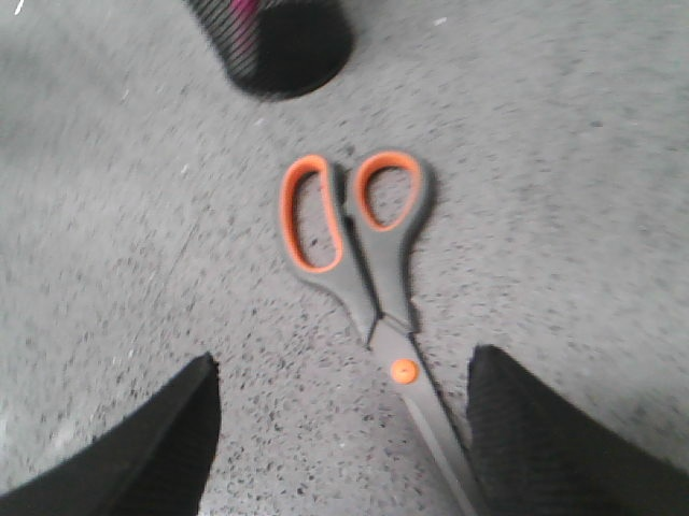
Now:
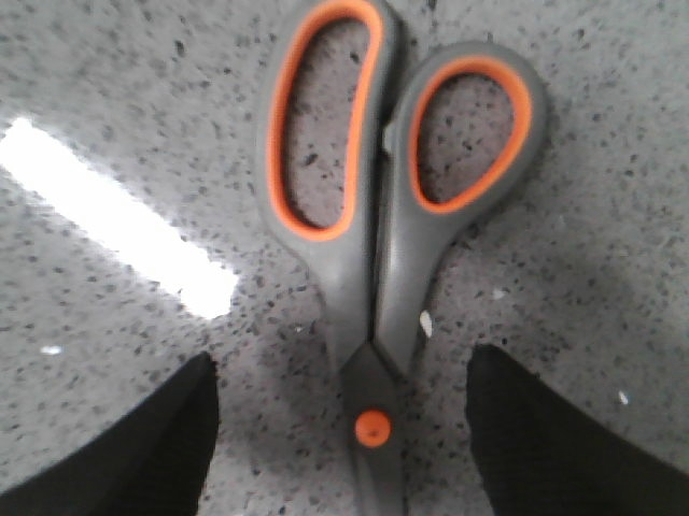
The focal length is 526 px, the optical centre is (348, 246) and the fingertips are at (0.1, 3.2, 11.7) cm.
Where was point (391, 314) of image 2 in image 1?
[387, 295]
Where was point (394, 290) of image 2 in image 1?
[383, 280]
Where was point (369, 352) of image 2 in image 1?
[383, 324]
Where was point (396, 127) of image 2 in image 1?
[349, 201]
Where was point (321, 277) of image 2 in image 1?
[337, 290]
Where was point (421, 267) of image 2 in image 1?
[391, 258]
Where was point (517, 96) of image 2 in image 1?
[410, 165]
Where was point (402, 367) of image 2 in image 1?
[407, 325]
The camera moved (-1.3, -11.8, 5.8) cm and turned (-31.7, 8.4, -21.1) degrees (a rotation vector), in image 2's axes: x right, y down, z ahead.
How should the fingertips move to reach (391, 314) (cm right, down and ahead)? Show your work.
Same point in image 1: (387, 295)
Lens distortion: small
Corrected for the turn = (387, 295) rotated by (31.7, -8.4, 21.1) degrees = (345, -11)
Disparity in y = -11 - 314 = -325 px
Pixels from centre = -11 - 246 = -257 px
Depth = (focal length × move down - pixels from centre × move ahead) / disparity = (526 × (-11.8) - (-257) × 5.8) / (-325) = (-6206.8 - (-1490.6)) / (-325) = -4716.2 / (-325) = 14.5 cm
Right of the camera = (x - centre x) × depth / focal length = (391 - 348) × 14.5 / 526 = 1.2 cm
Down from the camera = (y - centre y) × depth / focal length = (314 - 246) × 14.5 / 526 = 1.9 cm
Offset = (right, down, depth) - fingertips = (1.2, 1.9, 14.5) - (0.1, 3.2, 11.7) = (1.1, -1.3, 2.8) cm
Between the fingers? no
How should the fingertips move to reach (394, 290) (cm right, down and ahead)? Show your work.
Same point in image 1: (383, 280)
Lens distortion: small
Corrected for the turn = (383, 280) rotated by (31.7, -8.4, 21.1) degrees = (348, -30)
Disparity in y = -30 - 290 = -320 px
Pixels from centre = -30 - 246 = -276 px
Depth = (focal length × move down - pixels from centre × move ahead) / disparity = (526 × (-11.8) - (-276) × 5.8) / (-320) = (-6206.8 - (-1600.8)) / (-320) = -4606 / (-320) = 14.4 cm
Right of the camera = (x - centre x) × depth / focal length = (394 - 348) × 14.4 / 526 = 1.3 cm
Down from the camera = (y - centre y) × depth / focal length = (290 - 246) × 14.4 / 526 = 1.2 cm
Offset = (right, down, depth) - fingertips = (1.3, 1.2, 14.4) - (0.1, 3.2, 11.7) = (1.2, -2.0, 2.7) cm
Between the fingers? no
